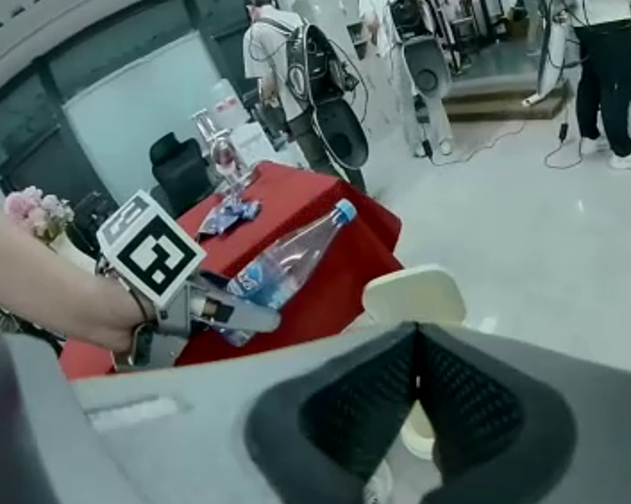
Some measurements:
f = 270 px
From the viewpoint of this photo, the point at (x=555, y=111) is 4.8 ft away.
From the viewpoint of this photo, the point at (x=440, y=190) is 5.4 ft away.
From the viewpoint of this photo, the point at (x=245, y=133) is 8.3 ft away.
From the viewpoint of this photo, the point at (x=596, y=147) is 3.2 ft away.
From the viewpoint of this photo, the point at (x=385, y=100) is 9.2 ft away.
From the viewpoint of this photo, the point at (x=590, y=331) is 2.0 ft away.
